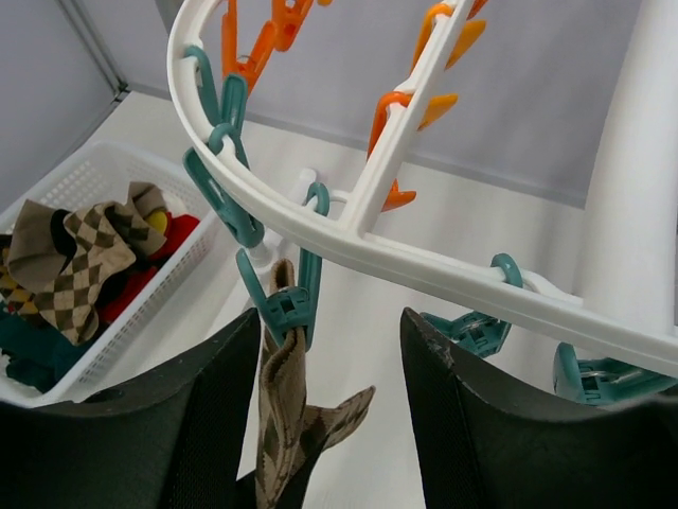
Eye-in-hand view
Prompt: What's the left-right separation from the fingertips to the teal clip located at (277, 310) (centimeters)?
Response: 1.9 centimeters left, more or less.

